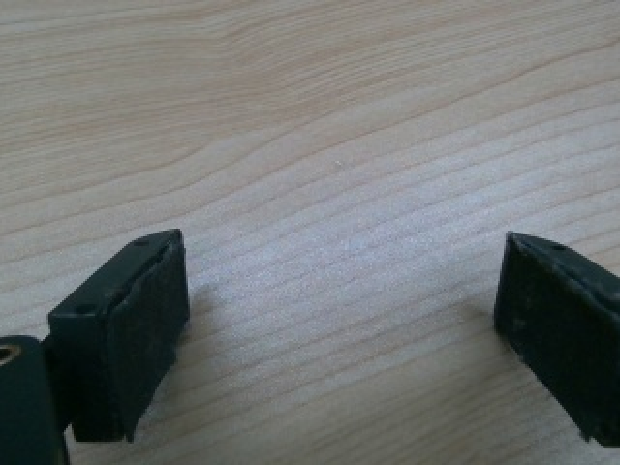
Estimate depth: the spot at column 448, row 396. No need to be exact.
=> 10 cm
What's the distance from my viewpoint to the spot at column 256, row 20? No need to be exact.
=> 16 cm
Who's farther from the camera here, the spot at column 163, row 208 or the spot at column 26, row 70?
=> the spot at column 26, row 70
Can you see whether the spot at column 378, row 343 or the spot at column 572, row 190 is farther from the camera?
=> the spot at column 572, row 190
In three-dimensional space, how far apart are the spot at column 26, row 70 and the spot at column 179, row 136? No need to be exact.
=> 6 cm
Guess how far the spot at column 179, row 136 is from the lens. No need to be exact.
=> 13 cm
